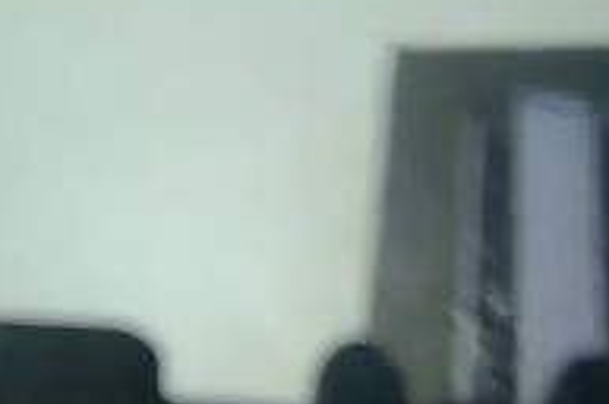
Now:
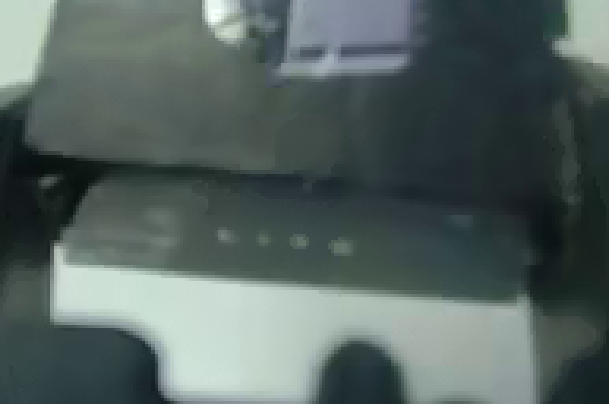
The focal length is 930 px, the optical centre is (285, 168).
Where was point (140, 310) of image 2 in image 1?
[111, 164]
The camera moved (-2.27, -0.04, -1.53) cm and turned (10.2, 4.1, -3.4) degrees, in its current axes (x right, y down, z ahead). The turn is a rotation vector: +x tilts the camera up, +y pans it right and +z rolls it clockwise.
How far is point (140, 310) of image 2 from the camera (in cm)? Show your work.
In image 1: (111, 164)
Lens distortion: small
With the camera's turn undone = (111, 164) rotated by (-10.2, -4.1, 3.4) degrees = (33, 320)
Shift in x = 33 - 140 = -107 px
Pixels from centre = 33 - 285 = -252 px
Depth = (focal length × move right - pixels from centre × move ahead) / shift = (930 × (-2.27) - (-252) × (-1.53)) / (-107) = (-2111.1 - 385.56) / (-107) = -2496.66 / (-107) = 23.3 cm
